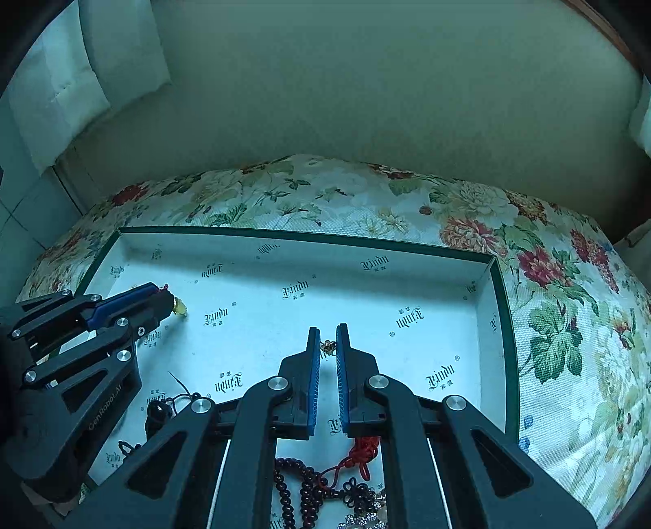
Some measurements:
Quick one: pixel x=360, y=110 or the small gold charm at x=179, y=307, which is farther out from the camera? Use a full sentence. Measured from the camera, the farther of the small gold charm at x=179, y=307 and pixel x=360, y=110 is pixel x=360, y=110.
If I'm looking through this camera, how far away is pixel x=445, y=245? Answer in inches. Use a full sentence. Pixel x=445, y=245 has a depth from the camera of 8.2 in.
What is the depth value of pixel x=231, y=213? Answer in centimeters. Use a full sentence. In this image, the depth of pixel x=231, y=213 is roughly 22.9 cm.
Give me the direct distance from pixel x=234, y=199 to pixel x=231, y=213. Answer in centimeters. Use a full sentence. From pixel x=234, y=199 to pixel x=231, y=213 it is 2.5 cm.
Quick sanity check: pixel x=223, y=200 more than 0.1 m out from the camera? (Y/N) Y
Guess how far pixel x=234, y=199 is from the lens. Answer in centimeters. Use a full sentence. Looking through the camera, pixel x=234, y=199 is about 24.4 cm away.
